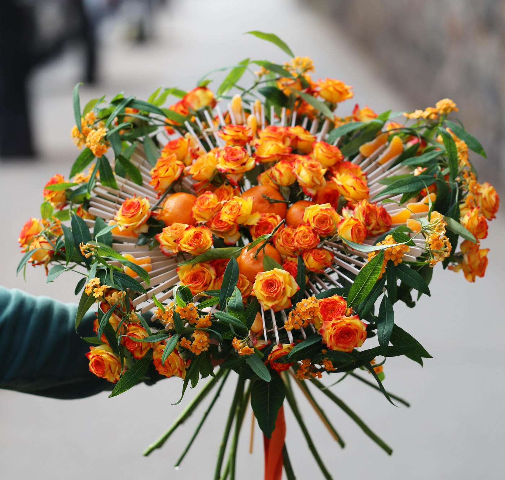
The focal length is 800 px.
How far back from the lens is pixel (172, 213)? Reply in plain English.
From where the picture was taken, pixel (172, 213) is about 97.8 centimeters away.
The mandarin orange at (264, 202) is how far from the camera? Reply in plain English.
Looking through the camera, the mandarin orange at (264, 202) is about 98.5 centimeters away.
What distance is there between the orange rose at (344, 333) and the narrow green leaf at (267, 403)? Reply in plain English.
The vector from the orange rose at (344, 333) to the narrow green leaf at (267, 403) has a length of 12.2 centimeters.
Range to the narrow green leaf at (267, 403)? Reply in plain English.
From the lens, the narrow green leaf at (267, 403) is about 90.5 centimeters away.
Please tell me the depth of the orange rose at (344, 333) as seen from the camera. Reply in plain English.
In this image, the depth of the orange rose at (344, 333) is roughly 86.8 centimeters.
What distance separates the green leaf at (214, 255) from the camera? Reply in plain English.
The distance from the camera to the green leaf at (214, 255) is 92.4 centimeters.
I'm wondering how far the mandarin orange at (264, 202) is from the green leaf at (214, 255). Reply in plain English.
The direct distance between the green leaf at (214, 255) and the mandarin orange at (264, 202) works out to 10.6 centimeters.
